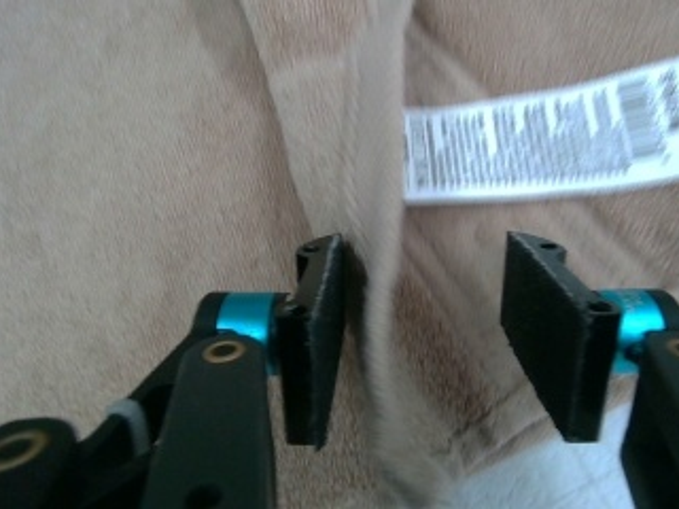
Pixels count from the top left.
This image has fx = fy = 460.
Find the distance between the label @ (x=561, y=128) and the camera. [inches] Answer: approximately 5.0 in
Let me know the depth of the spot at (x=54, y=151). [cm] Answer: approximately 17.5 cm
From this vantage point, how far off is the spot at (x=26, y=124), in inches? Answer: approximately 7.2 in
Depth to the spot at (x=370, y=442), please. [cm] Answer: approximately 9.7 cm
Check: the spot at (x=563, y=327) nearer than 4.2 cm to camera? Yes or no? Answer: no
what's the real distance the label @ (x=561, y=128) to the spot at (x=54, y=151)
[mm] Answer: approximately 174 mm
